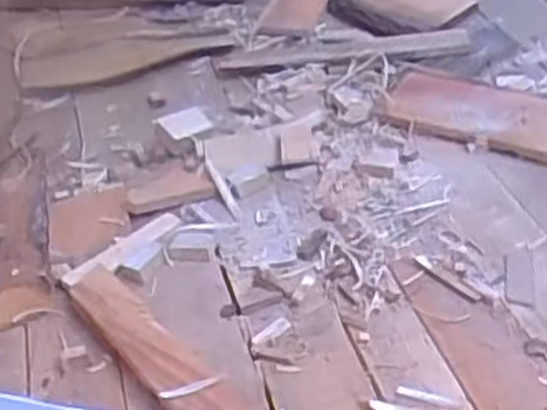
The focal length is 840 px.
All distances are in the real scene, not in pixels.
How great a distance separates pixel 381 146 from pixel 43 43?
0.608 m

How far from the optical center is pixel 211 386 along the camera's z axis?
74.2 cm

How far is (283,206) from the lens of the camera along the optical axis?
100.0cm

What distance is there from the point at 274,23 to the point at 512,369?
0.825m

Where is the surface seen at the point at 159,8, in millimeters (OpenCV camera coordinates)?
(-202, -348, 1497)

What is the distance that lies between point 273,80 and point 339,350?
545 millimetres

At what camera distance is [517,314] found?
0.825m

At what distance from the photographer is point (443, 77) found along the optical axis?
1179 millimetres

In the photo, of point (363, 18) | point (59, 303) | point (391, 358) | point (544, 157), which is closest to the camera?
point (391, 358)

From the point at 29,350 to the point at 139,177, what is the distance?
299mm

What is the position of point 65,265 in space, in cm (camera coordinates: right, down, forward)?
(-22.6, 6.5, 91.1)

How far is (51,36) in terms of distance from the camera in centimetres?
136.5

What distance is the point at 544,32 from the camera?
4.283 feet

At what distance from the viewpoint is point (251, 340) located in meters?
0.818

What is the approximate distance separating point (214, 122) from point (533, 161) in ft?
1.362

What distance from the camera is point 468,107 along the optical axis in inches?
42.74

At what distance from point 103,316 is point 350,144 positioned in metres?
0.415

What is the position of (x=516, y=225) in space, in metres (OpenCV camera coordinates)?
(0.268, 0.023, 0.931)

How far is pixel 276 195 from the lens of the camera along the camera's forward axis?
102.0 centimetres

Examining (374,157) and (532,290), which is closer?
(532,290)

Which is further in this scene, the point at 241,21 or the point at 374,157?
the point at 241,21

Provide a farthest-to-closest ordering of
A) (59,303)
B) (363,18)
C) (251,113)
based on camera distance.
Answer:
(363,18) → (251,113) → (59,303)

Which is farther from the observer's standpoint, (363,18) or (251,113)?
(363,18)
